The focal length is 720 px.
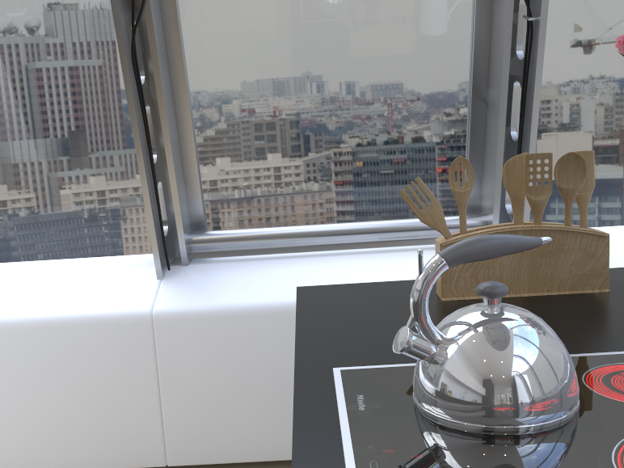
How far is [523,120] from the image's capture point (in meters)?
2.50

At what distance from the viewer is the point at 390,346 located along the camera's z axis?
1.25 meters

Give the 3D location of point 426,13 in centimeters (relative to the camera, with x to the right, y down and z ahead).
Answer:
(41, -79, 259)

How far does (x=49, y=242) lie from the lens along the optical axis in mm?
2933

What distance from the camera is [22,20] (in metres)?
2.56

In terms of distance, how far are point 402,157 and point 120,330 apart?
1247mm

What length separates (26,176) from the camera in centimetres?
281

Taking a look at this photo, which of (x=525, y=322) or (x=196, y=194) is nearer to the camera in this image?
(x=525, y=322)

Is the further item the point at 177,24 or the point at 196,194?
the point at 196,194

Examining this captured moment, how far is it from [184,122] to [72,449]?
127 cm

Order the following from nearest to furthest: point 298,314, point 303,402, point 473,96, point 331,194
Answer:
point 303,402
point 298,314
point 473,96
point 331,194

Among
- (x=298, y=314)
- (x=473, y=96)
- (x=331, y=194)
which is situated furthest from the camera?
(x=331, y=194)

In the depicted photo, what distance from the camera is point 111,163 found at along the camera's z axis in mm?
2795

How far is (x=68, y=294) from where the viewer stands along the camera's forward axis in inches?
103

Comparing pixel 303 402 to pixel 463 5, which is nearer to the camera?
pixel 303 402

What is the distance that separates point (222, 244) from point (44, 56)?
95cm

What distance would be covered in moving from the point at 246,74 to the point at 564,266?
60.1 inches

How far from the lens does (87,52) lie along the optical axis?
2611mm

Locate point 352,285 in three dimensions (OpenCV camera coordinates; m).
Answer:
(0.10, 0.12, 1.72)

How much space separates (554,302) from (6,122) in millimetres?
2147

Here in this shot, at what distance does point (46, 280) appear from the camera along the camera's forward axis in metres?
2.71

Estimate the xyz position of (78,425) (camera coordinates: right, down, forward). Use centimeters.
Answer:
(-84, 69, 254)

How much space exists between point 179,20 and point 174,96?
0.27 m
